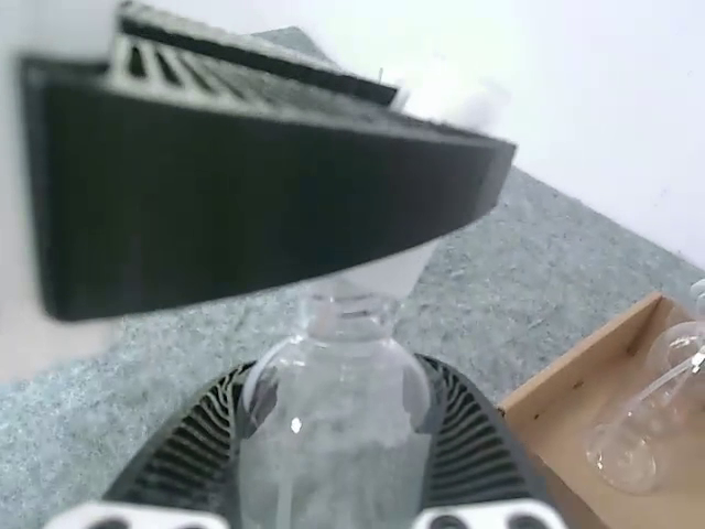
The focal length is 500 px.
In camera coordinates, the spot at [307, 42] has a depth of 685 millimetres.
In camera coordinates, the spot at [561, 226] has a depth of 468 millimetres.
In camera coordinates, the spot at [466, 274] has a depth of 407 millimetres.
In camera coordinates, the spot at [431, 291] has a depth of 394 millimetres.
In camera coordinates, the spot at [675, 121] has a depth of 395 millimetres.
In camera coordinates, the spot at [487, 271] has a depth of 412 millimetres.
